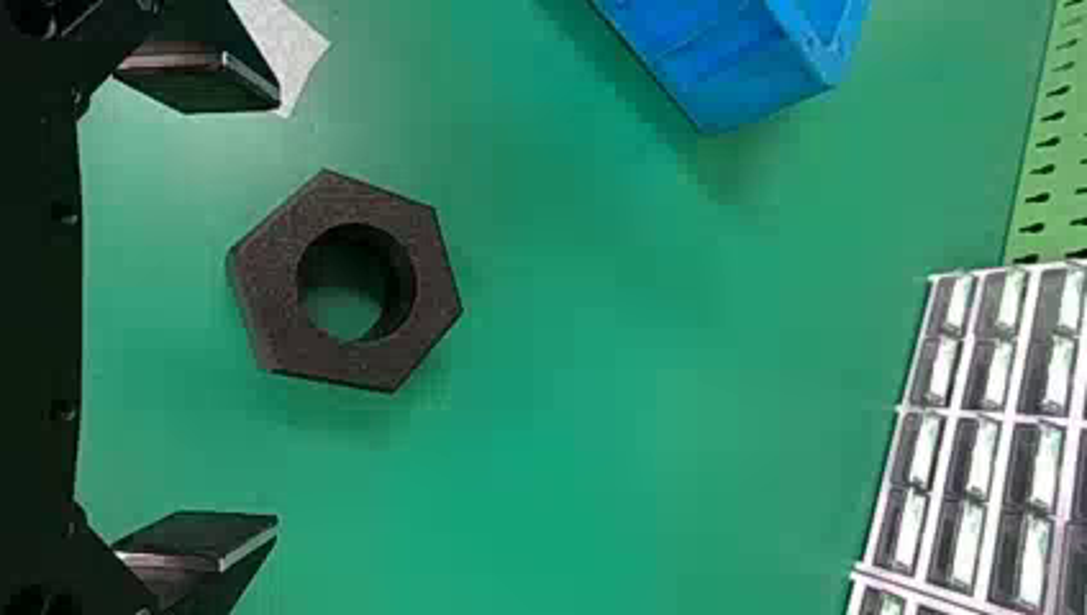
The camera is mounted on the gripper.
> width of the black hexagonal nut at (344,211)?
about 0.094 m
